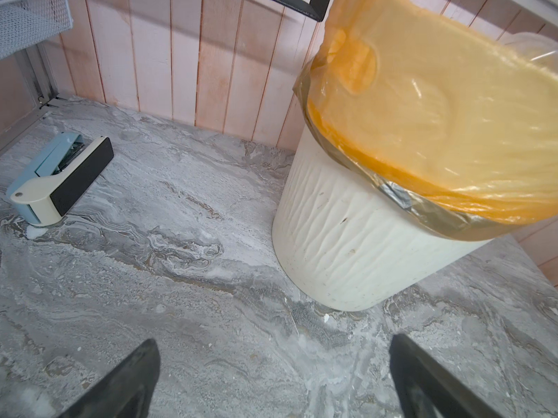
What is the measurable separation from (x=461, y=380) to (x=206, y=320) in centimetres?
36.7

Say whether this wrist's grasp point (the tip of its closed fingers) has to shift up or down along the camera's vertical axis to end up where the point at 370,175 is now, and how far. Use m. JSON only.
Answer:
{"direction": "up", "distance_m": 0.078}

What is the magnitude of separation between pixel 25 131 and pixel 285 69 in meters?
0.46

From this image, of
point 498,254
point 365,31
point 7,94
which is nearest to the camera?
point 365,31

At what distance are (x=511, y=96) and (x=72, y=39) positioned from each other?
0.64 metres

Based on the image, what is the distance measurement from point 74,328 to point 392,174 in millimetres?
332

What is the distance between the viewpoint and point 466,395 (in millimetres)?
63

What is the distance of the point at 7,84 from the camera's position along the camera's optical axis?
402 millimetres

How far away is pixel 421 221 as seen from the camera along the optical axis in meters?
0.19

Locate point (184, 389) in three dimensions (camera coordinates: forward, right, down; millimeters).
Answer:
(231, -96, 171)

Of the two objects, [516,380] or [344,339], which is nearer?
[344,339]

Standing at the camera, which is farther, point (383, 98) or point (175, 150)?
point (175, 150)

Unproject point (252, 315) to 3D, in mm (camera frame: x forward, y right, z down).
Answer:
(298, -35, 128)

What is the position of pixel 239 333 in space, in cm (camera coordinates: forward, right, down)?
(27.9, -4.9, 14.1)

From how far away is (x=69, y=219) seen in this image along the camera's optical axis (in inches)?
11.98

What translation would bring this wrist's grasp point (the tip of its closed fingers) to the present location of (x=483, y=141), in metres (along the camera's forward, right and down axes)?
(0.053, 0.126, -0.092)

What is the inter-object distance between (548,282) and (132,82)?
3.401 feet

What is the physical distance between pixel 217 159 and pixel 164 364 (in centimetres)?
33.8

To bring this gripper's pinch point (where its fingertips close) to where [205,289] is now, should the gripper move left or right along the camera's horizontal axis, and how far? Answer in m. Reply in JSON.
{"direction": "left", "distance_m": 0.093}

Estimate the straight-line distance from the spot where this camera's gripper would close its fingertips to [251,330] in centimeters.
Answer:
21.5

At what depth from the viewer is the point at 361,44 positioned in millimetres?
167

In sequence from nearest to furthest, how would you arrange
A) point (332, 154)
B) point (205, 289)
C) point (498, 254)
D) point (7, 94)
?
point (332, 154)
point (205, 289)
point (7, 94)
point (498, 254)

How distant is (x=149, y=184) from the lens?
1.248 ft

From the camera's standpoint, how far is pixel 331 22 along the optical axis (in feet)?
0.68

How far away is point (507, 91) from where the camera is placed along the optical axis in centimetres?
12.9

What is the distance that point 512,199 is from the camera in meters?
0.16

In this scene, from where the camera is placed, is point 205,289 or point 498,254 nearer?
point 205,289
